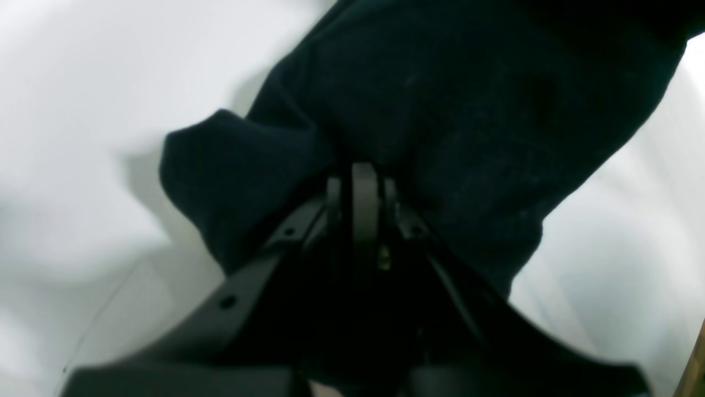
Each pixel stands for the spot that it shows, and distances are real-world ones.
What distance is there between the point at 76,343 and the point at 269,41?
15.5cm

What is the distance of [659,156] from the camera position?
0.18 meters

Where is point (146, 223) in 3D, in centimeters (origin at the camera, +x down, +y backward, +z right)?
(0.9, -12.8, -9.1)

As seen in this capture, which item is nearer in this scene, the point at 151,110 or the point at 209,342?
the point at 209,342

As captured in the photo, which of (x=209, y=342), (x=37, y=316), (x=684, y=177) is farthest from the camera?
(x=684, y=177)

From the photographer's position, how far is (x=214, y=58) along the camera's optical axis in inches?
5.54

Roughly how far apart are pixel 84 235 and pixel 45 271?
0.061ft

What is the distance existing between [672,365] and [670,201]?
9.6 cm

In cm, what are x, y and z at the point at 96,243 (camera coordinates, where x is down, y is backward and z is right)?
(1.7, -12.3, -10.8)

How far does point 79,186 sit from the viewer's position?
0.12 metres

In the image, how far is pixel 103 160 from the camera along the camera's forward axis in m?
0.13

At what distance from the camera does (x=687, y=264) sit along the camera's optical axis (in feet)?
0.58

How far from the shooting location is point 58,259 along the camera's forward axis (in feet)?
0.39

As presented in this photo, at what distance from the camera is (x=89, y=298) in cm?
12.0

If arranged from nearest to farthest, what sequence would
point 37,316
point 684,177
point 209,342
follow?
point 209,342
point 37,316
point 684,177

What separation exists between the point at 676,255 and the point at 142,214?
289 mm

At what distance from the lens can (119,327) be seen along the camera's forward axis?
12.1 centimetres

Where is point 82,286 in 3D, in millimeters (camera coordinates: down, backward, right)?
(35, -120, -112)

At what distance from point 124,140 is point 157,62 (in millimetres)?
39

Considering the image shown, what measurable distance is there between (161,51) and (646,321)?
290 mm

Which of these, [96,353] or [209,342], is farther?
[96,353]

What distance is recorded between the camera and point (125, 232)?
0.412 ft

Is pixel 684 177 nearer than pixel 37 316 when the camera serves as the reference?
No
